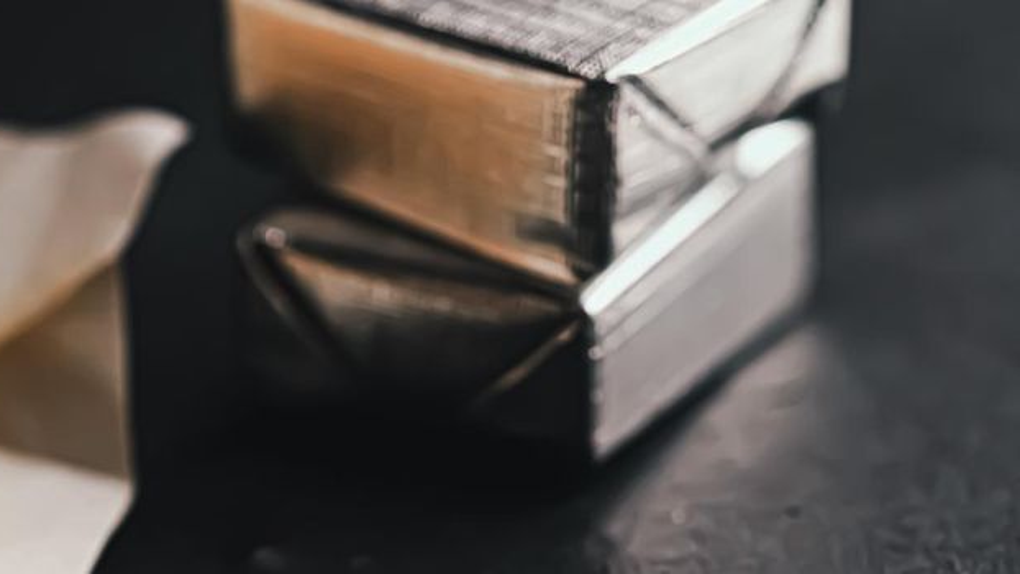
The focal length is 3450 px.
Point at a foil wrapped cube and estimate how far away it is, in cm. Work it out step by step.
Pixel: (530, 322)
Endpoints: (255, 351), (812, 261)
Span in the image = √((812 - 255)² + (351 - 261)²) = 564 px
True span ≈ 3.6 cm
Depth = focal length × true span / span in the image = 3450 × 3.6 / 564 = 22.0 cm
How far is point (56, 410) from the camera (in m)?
0.234
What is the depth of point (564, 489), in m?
0.219
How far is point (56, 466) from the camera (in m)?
0.230
